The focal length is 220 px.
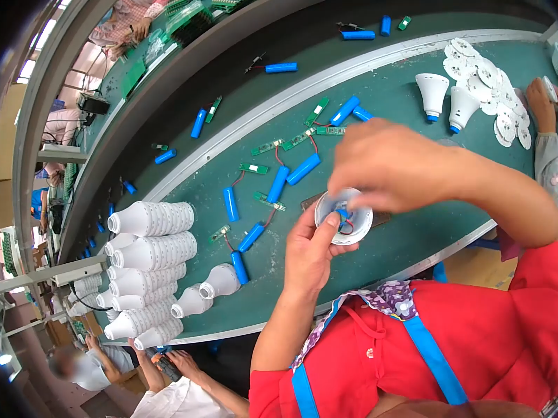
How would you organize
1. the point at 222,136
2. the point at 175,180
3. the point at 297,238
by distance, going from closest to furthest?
1. the point at 297,238
2. the point at 222,136
3. the point at 175,180

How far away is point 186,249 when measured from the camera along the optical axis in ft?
1.382

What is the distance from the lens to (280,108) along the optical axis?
1.245 ft

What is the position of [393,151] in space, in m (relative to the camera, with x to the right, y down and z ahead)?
(0.083, -0.043, 0.138)

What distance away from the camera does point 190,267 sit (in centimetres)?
46.8

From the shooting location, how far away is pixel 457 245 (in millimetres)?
286

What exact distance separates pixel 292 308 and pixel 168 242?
0.899 feet

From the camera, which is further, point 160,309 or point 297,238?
point 160,309

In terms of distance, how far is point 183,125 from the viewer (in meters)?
0.471

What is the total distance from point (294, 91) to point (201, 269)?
425 mm

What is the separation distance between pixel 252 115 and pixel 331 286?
0.366 metres

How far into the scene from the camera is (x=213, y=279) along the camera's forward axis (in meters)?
0.374

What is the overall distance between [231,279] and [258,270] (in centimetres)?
5.7

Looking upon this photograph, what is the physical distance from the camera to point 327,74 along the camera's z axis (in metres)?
0.347

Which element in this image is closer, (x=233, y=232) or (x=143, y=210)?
(x=143, y=210)

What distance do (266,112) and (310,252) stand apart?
0.293 m

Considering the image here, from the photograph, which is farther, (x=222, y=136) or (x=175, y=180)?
(x=175, y=180)

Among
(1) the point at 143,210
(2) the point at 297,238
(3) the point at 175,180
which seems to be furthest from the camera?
(3) the point at 175,180

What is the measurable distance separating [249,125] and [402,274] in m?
0.405

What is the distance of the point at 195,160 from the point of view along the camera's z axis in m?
0.446

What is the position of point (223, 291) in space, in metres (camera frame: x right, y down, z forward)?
(-0.108, 0.155, 0.379)

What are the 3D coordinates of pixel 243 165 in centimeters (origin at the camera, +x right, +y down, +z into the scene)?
(-6.7, -8.2, 39.9)

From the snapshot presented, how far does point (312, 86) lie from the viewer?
1.173 ft
